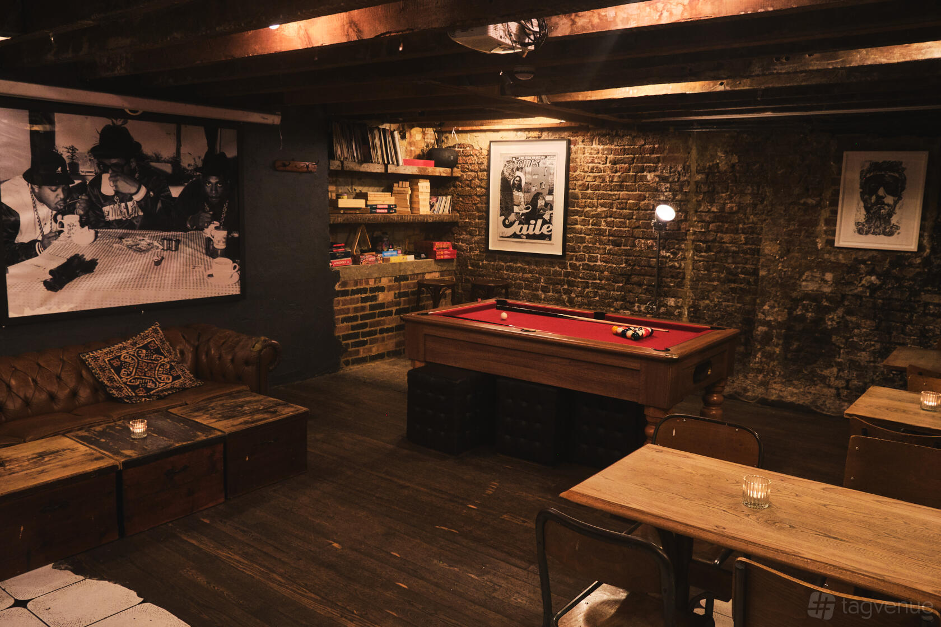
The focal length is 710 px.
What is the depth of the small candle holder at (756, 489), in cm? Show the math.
Edges: (755, 475), (755, 508)
True size ≈ 9.4 cm
Size in pixels = 508 - 475 = 33 px
Distance = focal length × true size / size in pixels = 710 × 9.4 / 33 = 202.2 cm
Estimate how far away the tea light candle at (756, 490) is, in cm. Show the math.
Edges: (756, 475), (756, 508)
True size ≈ 9.4 cm
Size in pixels = 508 - 475 = 33 px
Distance = focal length × true size / size in pixels = 710 × 9.4 / 33 = 202.2 cm
